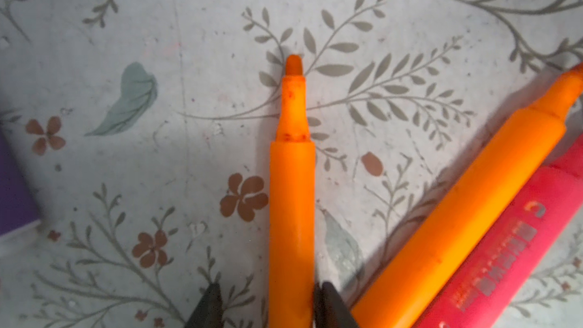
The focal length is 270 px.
**Suppose the robot spins its wrist half a turn around the camera's viewing axis. Would the pink pen at (511, 257) then appear left or right of the orange pen at (292, 220)?
A: left B: right**
A: left

**After a quarter turn counterclockwise, is the orange pen at (292, 220) below or above the pink pen at (511, 257)?
A: above B: below**
B: below

